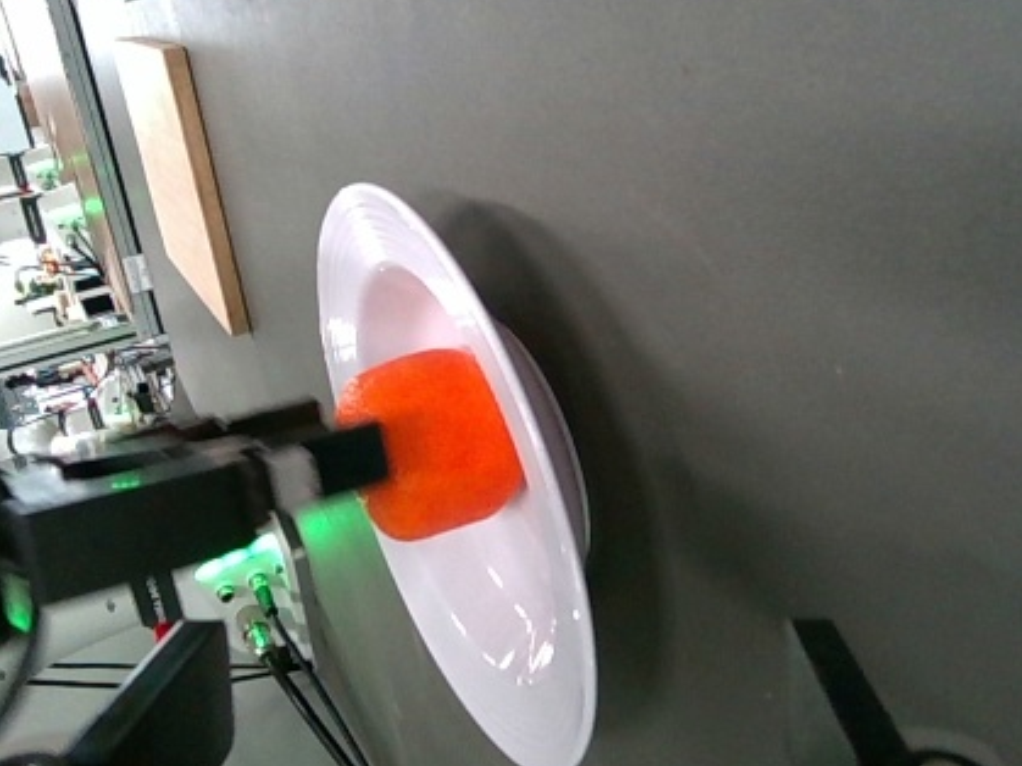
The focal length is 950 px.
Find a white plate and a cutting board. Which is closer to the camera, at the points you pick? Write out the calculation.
White plate: at (491, 589), depth ≈ 37.0 cm
Cutting board: at (157, 69), depth ≈ 73.7 cm
Comparison: 37.0 < 73.7
Closer: white plate
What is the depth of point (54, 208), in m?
2.519
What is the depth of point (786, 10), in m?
0.178
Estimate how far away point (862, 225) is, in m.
0.176
